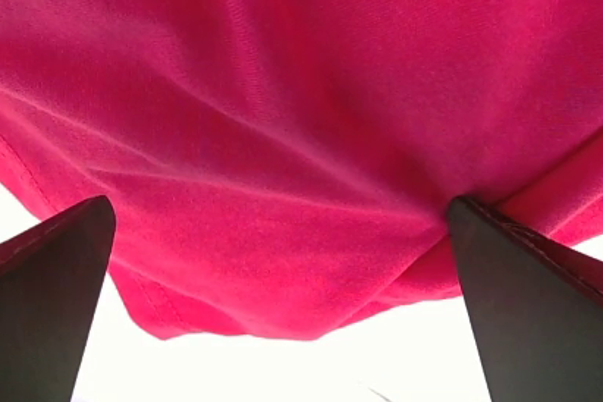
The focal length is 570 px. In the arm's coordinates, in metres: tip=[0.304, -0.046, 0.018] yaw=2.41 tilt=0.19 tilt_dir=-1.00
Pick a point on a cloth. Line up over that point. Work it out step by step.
Cloth: at (283, 16)
Spot straight below the gripper: (269, 215)
Gap right in the picture: about 0.003 m
Gap up in the picture: about 0.060 m
Picture right, in the arm's axes = (cos(yaw), sin(yaw)) = (cos(2.41), sin(2.41)) = (-0.744, 0.668)
Picture up, in the arm's axes = (-sin(yaw), cos(yaw)) = (-0.668, -0.744)
Move = gap right * picture right + gap up * picture up = 0.003 * (-0.744, 0.668) + 0.060 * (-0.668, -0.744) = (-0.042, -0.043) m
Goal = tip + move = (0.304, -0.046) + (-0.042, -0.043) = (0.262, -0.089) m
Length of the move = sqrt((-0.042)^2 + (-0.043)^2) = 0.060 m
Already lined up (within 0.02 m)? 0.060 >= 0.02, so no
